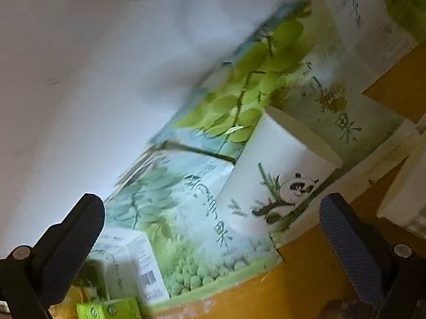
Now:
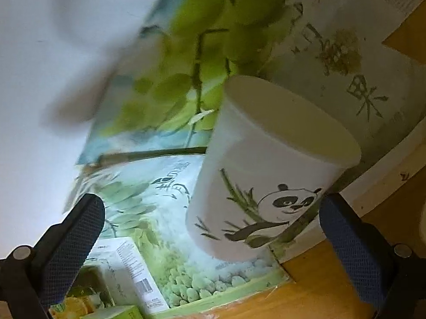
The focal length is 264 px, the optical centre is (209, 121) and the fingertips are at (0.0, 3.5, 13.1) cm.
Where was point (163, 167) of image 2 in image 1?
[198, 165]
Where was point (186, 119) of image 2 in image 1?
[225, 129]
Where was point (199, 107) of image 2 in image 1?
[235, 122]
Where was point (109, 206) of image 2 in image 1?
[146, 191]
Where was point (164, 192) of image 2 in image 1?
[189, 190]
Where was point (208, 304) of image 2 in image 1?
[208, 290]
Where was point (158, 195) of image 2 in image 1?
[183, 192]
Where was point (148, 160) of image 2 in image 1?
[191, 155]
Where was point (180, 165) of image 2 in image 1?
[210, 166]
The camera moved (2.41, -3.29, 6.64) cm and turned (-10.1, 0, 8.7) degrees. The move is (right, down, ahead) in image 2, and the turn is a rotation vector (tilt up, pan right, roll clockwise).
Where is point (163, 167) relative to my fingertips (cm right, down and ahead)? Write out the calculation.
In image 1: (198, 165)
Lens distortion: small
Without the rotation = (198, 165) rotated by (10.1, 0, -8.7) degrees = (201, 119)
Shift in y = 119 - 167 = -48 px
Pixels from centre = 119 - 121 = -2 px
Depth = (focal length · move down - pixels from centre · move ahead) / shift = (264 · (-3.29) - (-2) · 6.64) / (-48) = (-868.56 - (-13.28)) / (-48) = -855.28 / (-48) = 17.8 cm
Right of the camera = (x - centre x) · depth / focal length = (163 - 209) · 17.8 / 264 = -3.1 cm
Down from the camera = (y - centre y) · depth / focal length = (167 - 121) · 17.8 / 264 = 3.1 cm
Offset = (right, down, depth) - fingertips = (-3.1, 3.1, 17.8) - (0.0, 3.5, 13.1) = (-3.1, -0.4, 4.7) cm
If I closed now, would that point be between the fingertips? no
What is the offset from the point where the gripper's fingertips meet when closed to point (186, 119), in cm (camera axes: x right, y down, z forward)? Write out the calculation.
In image 1: (225, 129)
Lens distortion: small
Without the rotation = (225, 129) rotated by (10.1, 0, -8.7) degrees = (223, 80)
Shift in y = 80 - 119 = -39 px
Pixels from centre = 80 - 121 = -41 px
Depth = (focal length · move down - pixels from centre · move ahead) / shift = (264 · (-3.29) - (-41) · 6.64) / (-39) = (-868.56 - (-272.24)) / (-39) = -596.32 / (-39) = 15.3 cm
Right of the camera = (x - centre x) · depth / focal length = (186 - 209) · 15.3 / 264 = -1.3 cm
Down from the camera = (y - centre y) · depth / focal length = (119 - 121) · 15.3 / 264 = -0.1 cm
Offset = (right, down, depth) - fingertips = (-1.3, -0.1, 15.3) - (0.0, 3.5, 13.1) = (-1.3, -3.6, 2.2) cm
If I closed now, would that point be between the fingertips? no
